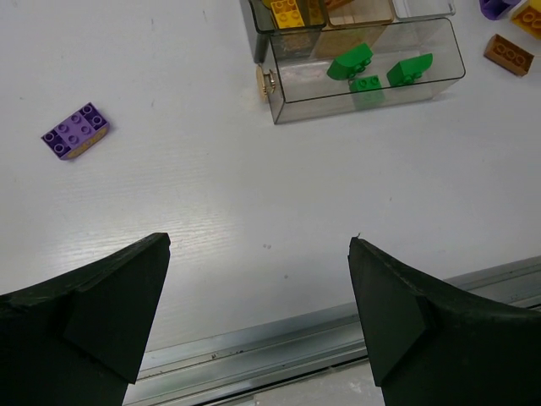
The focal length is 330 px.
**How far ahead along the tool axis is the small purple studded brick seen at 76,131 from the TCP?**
7.8 inches

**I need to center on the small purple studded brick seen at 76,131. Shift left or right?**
Left

